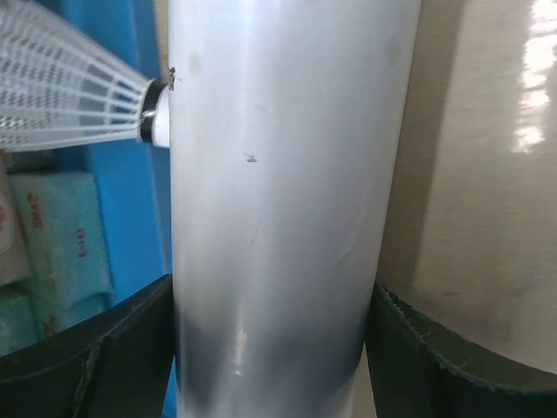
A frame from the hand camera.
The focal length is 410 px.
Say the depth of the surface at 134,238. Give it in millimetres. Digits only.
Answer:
215
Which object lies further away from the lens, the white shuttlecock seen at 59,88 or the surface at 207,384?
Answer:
white shuttlecock seen at 59,88
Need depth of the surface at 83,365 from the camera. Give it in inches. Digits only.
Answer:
2.9
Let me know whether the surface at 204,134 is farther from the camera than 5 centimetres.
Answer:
Yes
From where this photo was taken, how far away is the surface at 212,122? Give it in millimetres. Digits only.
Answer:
90
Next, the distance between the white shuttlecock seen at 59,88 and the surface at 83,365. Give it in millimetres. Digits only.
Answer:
116
